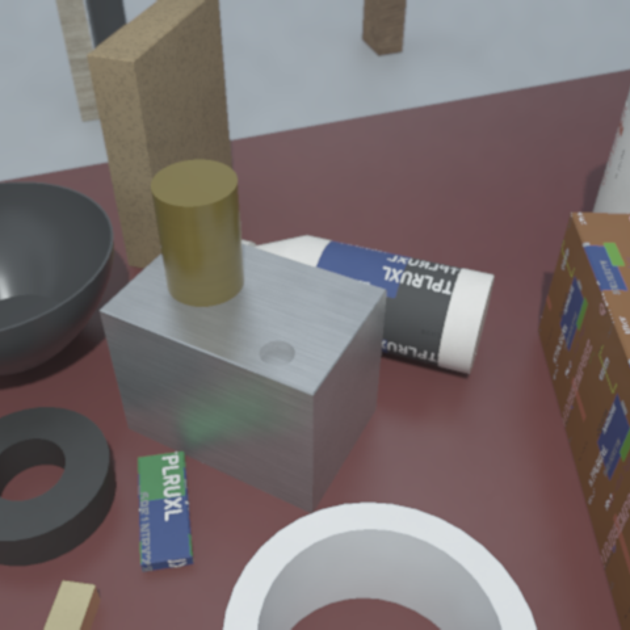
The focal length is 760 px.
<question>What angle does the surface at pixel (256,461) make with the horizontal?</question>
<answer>90 deg</answer>
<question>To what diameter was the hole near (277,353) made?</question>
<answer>0.014 m</answer>
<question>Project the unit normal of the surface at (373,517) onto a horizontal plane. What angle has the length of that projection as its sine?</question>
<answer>0 deg</answer>
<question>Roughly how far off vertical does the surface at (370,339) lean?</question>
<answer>0 deg</answer>
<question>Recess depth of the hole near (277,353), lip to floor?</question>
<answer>0.005 m</answer>
